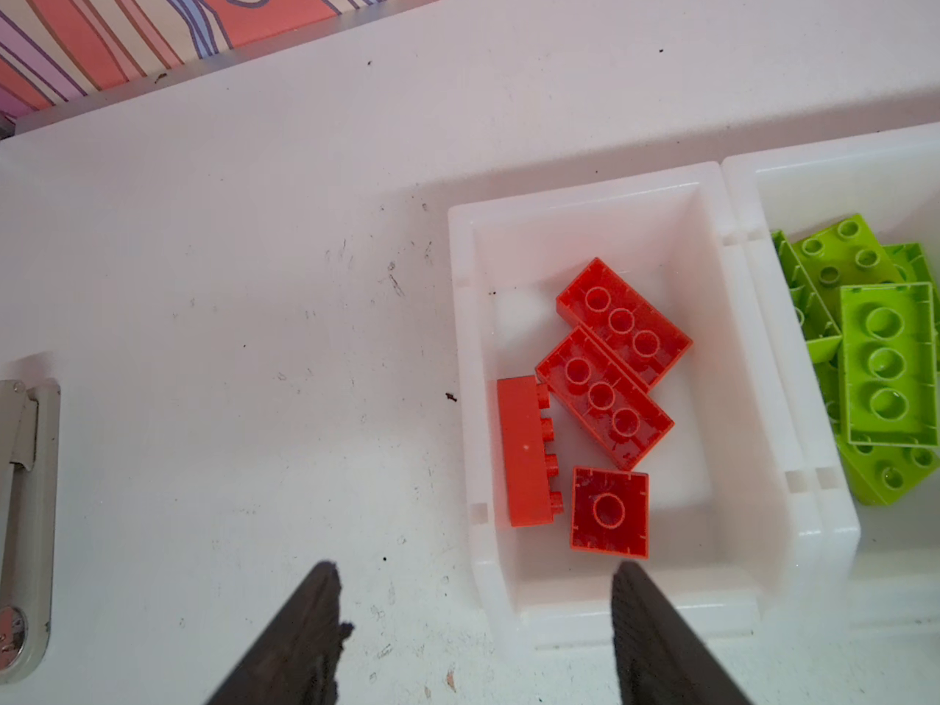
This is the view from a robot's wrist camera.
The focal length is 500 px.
[request] Quick one: left or right to back the gripper off from the small open-topped white plastic bin near (x=732, y=491)?
(a) left
(b) right
[reply] a
[request] For the red rectangular plastic brick near (x=600, y=304), the stationary target, which direction must the lime green lego near (x=821, y=316) be moved horizontally in the image?
(a) left
(b) right
[reply] a
[request] With a forward move of 7 cm, do the fingertips end up beyond where they'd be level with the red rectangular plastic brick near (x=600, y=304)?
(a) No
(b) Yes
[reply] a
